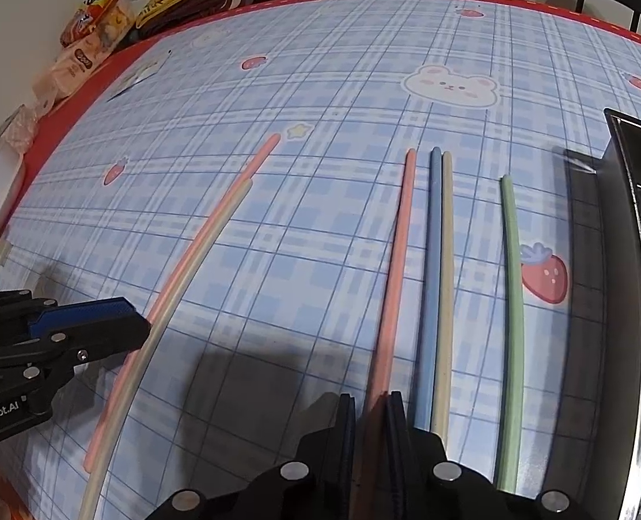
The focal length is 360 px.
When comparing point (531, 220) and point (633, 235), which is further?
point (531, 220)

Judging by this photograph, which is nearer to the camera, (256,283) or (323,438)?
(323,438)

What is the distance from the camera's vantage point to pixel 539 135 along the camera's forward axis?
0.564 ft

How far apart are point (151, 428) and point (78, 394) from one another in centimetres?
6.8

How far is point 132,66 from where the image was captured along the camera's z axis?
17.72 inches

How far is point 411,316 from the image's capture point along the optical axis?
5.39 inches

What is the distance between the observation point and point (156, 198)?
225 mm

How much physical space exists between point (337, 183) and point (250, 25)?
342 millimetres

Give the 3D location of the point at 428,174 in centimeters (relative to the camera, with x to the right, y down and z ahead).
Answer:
(5.4, -4.6, 17.3)

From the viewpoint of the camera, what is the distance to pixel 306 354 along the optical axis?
141mm

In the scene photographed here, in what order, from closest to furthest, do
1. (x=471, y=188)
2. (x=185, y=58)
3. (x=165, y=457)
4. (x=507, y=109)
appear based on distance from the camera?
1. (x=165, y=457)
2. (x=471, y=188)
3. (x=507, y=109)
4. (x=185, y=58)

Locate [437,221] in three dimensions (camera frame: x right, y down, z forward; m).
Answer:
(0.053, -0.019, 0.156)

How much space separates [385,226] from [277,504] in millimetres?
128

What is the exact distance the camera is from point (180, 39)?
1.450 ft

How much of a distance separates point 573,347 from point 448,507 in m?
0.09

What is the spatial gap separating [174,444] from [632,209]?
215 millimetres

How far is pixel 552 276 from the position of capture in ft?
0.42

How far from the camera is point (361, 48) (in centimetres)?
26.6

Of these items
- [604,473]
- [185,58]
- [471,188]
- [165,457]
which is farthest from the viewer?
[185,58]

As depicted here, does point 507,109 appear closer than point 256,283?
No

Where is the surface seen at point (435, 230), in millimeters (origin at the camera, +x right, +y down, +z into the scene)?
(51, -14, 154)

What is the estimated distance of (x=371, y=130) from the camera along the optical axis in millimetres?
201

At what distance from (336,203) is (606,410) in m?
0.15
